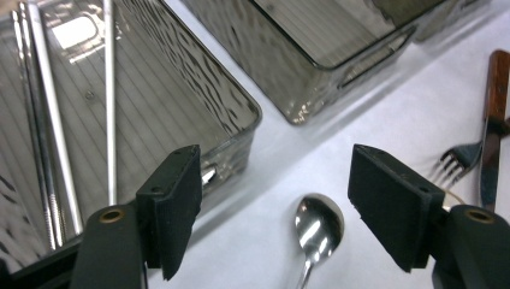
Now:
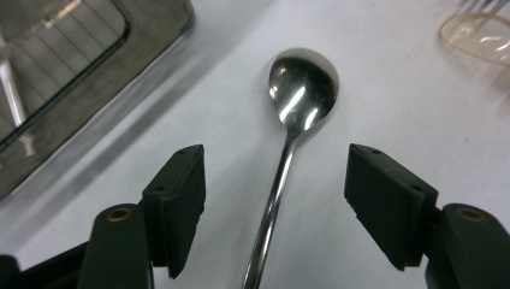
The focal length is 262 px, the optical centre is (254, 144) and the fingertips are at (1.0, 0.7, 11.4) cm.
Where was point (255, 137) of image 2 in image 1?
[280, 257]
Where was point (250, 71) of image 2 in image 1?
[281, 205]
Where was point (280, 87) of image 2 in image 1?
[302, 219]
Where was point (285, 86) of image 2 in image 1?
[305, 219]
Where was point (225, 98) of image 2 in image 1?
[261, 223]
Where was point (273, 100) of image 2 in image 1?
[297, 228]
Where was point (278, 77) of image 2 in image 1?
[301, 212]
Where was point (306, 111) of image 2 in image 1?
[320, 239]
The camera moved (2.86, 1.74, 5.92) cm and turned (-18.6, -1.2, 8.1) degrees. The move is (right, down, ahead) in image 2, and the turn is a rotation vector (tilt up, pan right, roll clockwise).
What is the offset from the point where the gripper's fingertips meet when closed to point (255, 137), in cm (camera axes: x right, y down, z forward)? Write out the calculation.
Match in image 1: (280, 257)
Lens distortion: small
Corrected for the turn = (280, 257) rotated by (18.6, 1.2, -8.1) degrees = (292, 161)
Parallax in x = 292 - 255 = 37 px
Pixels from centre = 292 - 254 = 38 px
Depth = (focal length * move right - pixels from centre * move ahead) / parallax = (262 * 2.86 - 38 * 5.92) / 37 = (749.32 - 224.96) / 37 = 524.36 / 37 = 14.2 cm
Right of the camera = (x - centre x) * depth / focal length = (255 - 254) * 14.2 / 262 = 0.1 cm
Down from the camera = (y - centre y) * depth / focal length = (137 - 144) * 14.2 / 262 = -0.4 cm
Offset = (right, down, depth) - fingertips = (0.1, -0.4, 14.2) - (1.0, 0.7, 11.4) = (-0.9, -1.1, 2.8) cm
Between the fingers? no
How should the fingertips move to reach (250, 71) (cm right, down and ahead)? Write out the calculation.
Match in image 1: (281, 205)
Lens distortion: small
Corrected for the turn = (281, 205) rotated by (18.6, 1.2, -8.1) degrees = (288, 114)
Parallax in y = 114 - 71 = 43 px
Pixels from centre = 114 - 144 = -30 px
Depth = (focal length * move down - pixels from centre * move ahead) / parallax = (262 * 1.74 - (-30) * 5.92) / 43 = (455.88 - (-177.6)) / 43 = 633.48 / 43 = 14.7 cm
Right of the camera = (x - centre x) * depth / focal length = (250 - 254) * 14.7 / 262 = -0.2 cm
Down from the camera = (y - centre y) * depth / focal length = (71 - 144) * 14.7 / 262 = -4.1 cm
Offset = (right, down, depth) - fingertips = (-0.2, -4.1, 14.7) - (1.0, 0.7, 11.4) = (-1.2, -4.8, 3.3) cm
Between the fingers? no
